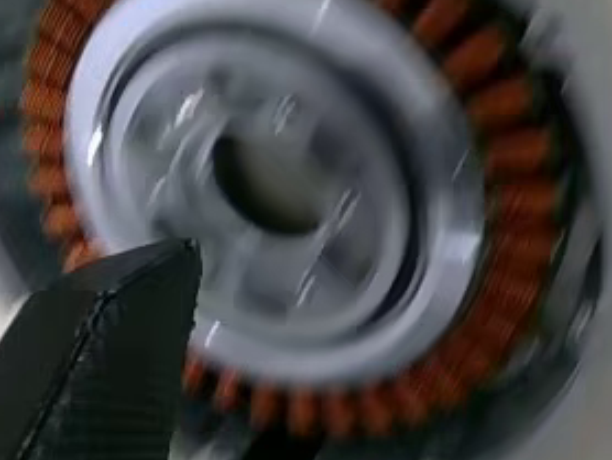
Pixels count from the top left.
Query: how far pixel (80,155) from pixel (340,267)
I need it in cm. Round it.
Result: About 4cm.
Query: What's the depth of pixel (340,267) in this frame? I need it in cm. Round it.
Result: About 11cm.
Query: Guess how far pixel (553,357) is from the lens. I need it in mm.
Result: About 106mm.
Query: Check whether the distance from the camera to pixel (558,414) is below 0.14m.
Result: Yes.
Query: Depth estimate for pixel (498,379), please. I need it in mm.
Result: About 110mm.
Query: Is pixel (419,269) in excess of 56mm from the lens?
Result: Yes.
